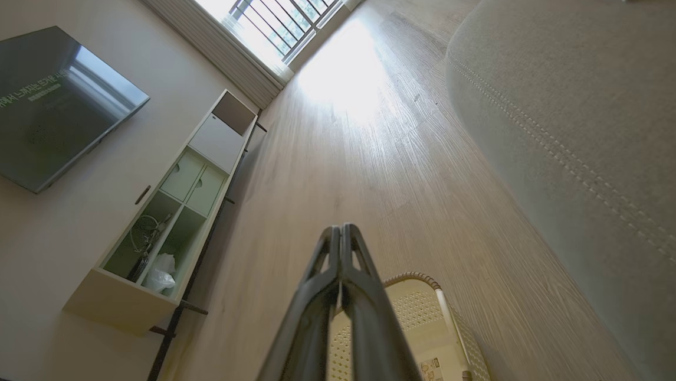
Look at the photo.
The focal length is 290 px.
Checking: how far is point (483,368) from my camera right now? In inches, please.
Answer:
16.5 in
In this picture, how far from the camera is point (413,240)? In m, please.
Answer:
0.723 m
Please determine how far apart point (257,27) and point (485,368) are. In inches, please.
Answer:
148.2 in
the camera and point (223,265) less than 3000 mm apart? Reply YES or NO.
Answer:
YES
